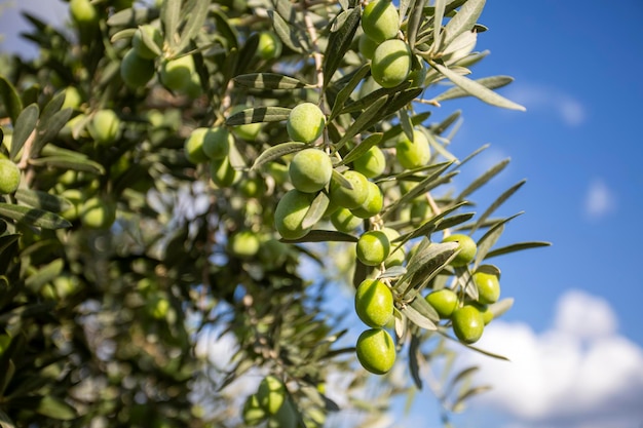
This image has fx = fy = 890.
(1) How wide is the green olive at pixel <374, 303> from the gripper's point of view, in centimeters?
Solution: 1.7 centimeters
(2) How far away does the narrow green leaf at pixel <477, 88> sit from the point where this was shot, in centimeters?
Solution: 40.5 centimeters
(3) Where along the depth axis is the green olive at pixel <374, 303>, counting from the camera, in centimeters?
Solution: 40.9 centimeters
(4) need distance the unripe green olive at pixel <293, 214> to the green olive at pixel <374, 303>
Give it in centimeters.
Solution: 5.6 centimeters
